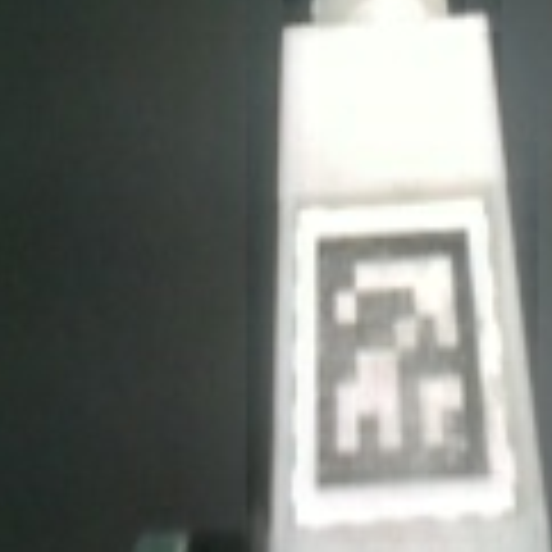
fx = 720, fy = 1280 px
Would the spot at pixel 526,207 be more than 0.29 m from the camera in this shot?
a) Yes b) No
b) No
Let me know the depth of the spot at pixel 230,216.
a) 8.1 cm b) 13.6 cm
b) 13.6 cm
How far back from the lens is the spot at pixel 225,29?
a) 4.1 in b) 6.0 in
b) 6.0 in
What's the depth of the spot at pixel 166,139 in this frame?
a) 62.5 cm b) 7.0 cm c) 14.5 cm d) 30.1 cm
c) 14.5 cm
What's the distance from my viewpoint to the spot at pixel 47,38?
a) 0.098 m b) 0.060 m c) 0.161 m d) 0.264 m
c) 0.161 m
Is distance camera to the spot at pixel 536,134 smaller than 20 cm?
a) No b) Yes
b) Yes
